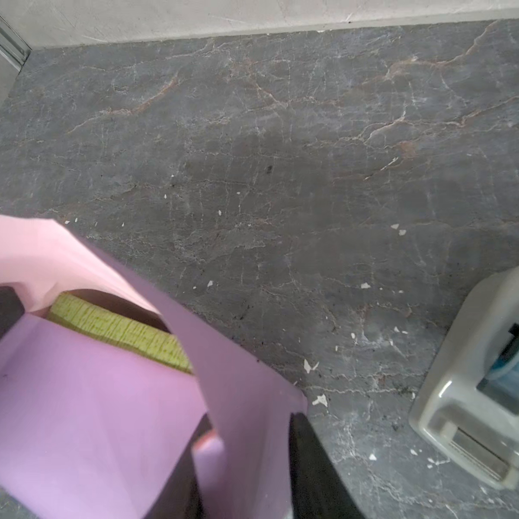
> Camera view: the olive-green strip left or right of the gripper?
That's left.
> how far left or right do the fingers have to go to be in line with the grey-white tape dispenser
About 5 inches to the right.
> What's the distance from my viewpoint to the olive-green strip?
5 inches from the camera.
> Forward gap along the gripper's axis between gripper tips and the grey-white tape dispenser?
The grey-white tape dispenser: 2 inches.
